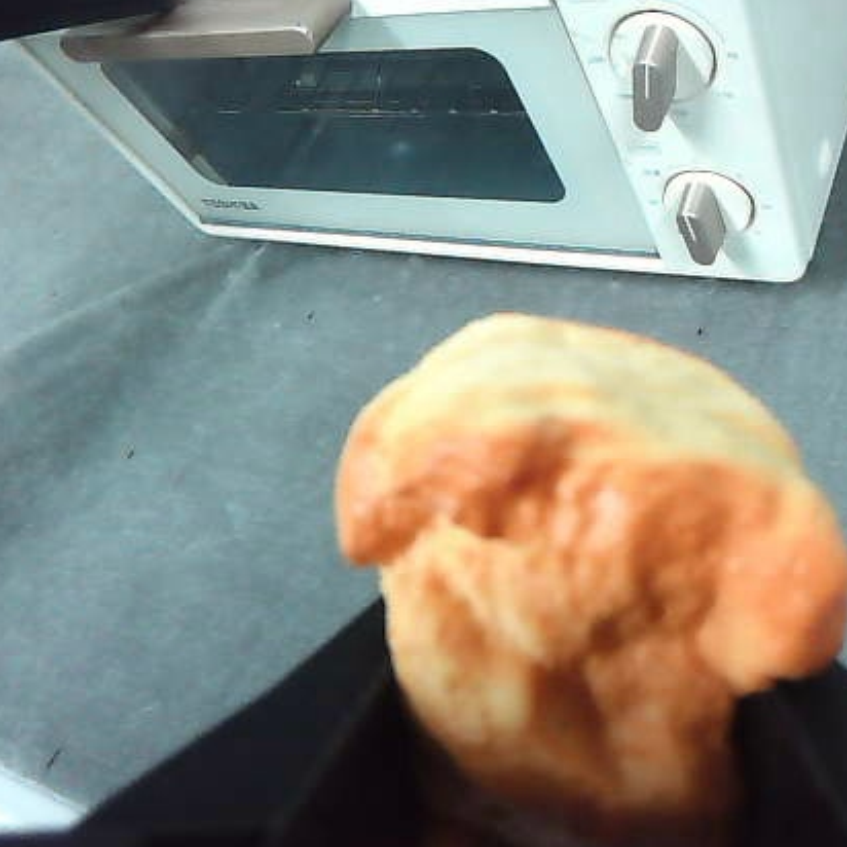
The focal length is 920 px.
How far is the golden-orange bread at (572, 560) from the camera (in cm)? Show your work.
True span ≈ 4.5 cm
Edge pixels: (360, 417), (761, 688)
Span in the image = √((761 − 360)² + (688 − 417)²) = 484 px
Depth = focal length × true span / span in the image = 920 × 4.5 / 484 = 8.6 cm
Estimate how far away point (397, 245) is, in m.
0.49
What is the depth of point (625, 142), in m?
0.35
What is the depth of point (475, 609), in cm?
8.0
